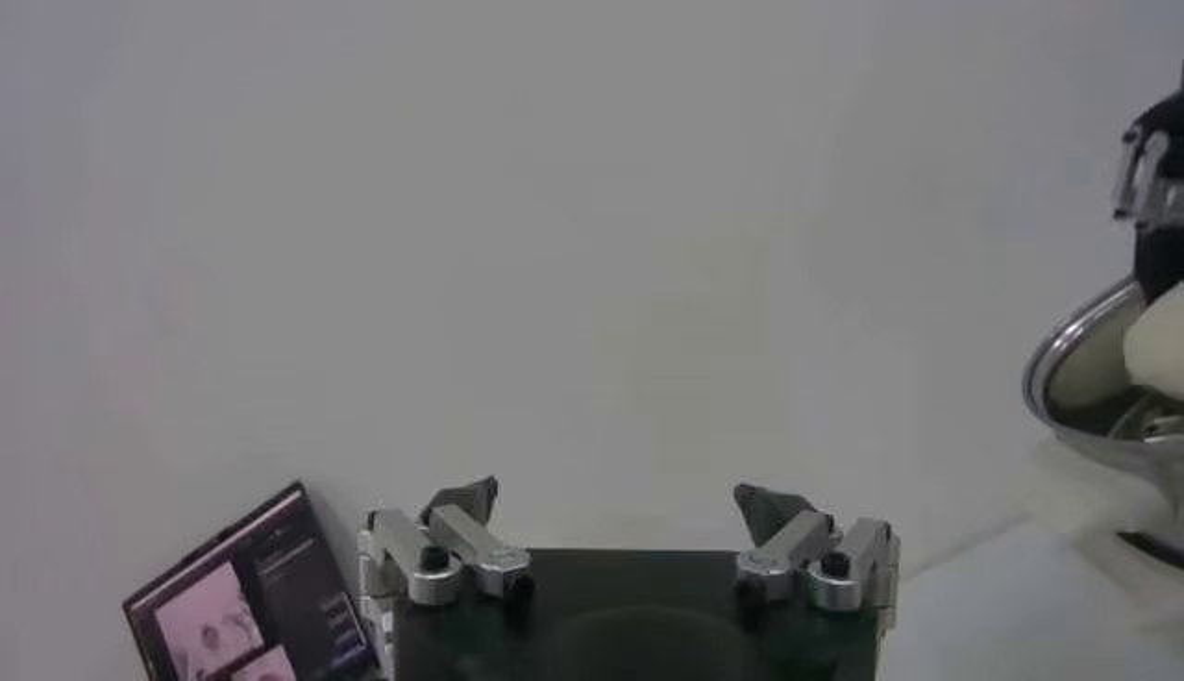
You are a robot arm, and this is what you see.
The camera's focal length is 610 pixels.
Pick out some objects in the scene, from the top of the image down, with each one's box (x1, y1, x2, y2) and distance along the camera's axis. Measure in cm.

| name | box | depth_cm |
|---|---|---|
| metal bowl | [1023, 279, 1184, 516] | 40.2 |
| black tablet | [124, 483, 376, 681] | 78.7 |

